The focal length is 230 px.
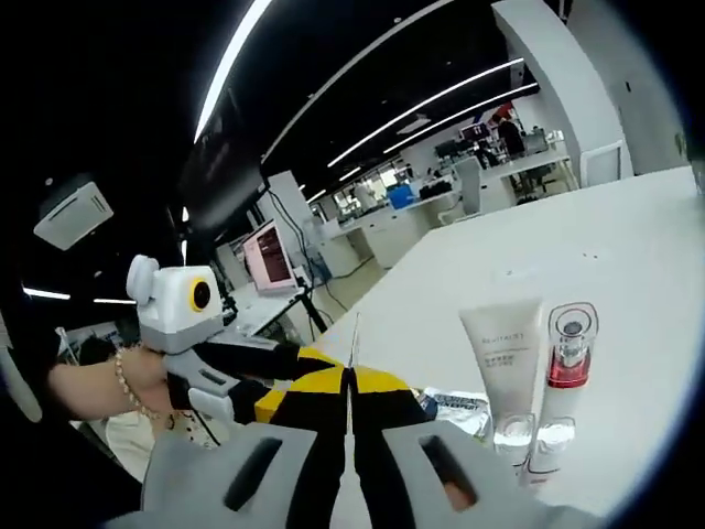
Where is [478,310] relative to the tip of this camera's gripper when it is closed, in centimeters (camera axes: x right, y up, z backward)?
(7.7, 2.5, -1.2)

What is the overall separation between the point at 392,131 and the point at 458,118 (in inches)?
69.00

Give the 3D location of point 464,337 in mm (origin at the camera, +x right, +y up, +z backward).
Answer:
(207, -130, -370)

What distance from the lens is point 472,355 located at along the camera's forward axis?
32.1cm

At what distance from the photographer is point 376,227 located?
300.7 centimetres

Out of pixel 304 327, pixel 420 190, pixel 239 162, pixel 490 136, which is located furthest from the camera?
pixel 490 136

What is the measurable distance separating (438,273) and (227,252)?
5188 mm

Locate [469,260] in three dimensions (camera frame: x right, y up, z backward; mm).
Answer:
(361, 15, -634)

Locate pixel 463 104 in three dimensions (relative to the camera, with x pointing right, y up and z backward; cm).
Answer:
(275.5, 390.9, -413.8)

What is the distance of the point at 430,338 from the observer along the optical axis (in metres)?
0.42

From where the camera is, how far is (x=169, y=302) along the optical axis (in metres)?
0.13

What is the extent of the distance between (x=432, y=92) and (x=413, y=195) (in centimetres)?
279.4

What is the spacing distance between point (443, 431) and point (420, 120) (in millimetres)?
6121

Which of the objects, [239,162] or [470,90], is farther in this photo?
[470,90]

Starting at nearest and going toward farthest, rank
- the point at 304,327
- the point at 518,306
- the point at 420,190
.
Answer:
the point at 518,306 → the point at 304,327 → the point at 420,190

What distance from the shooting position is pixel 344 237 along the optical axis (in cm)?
393.9

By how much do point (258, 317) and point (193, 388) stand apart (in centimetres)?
60.6

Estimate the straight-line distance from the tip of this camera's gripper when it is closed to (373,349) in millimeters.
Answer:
380

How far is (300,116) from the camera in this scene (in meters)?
2.96

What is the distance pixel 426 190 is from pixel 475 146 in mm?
2779

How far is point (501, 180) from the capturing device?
6.032 feet

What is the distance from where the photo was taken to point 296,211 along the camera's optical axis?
15.621 ft

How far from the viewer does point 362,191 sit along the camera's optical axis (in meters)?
4.79

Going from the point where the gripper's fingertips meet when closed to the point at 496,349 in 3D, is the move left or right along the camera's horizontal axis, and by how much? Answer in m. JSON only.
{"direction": "right", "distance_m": 0.095}

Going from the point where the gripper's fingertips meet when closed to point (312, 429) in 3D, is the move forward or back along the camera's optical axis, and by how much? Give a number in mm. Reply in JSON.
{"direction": "back", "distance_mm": 69}

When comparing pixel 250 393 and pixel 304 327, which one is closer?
pixel 250 393

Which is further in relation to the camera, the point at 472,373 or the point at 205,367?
the point at 472,373
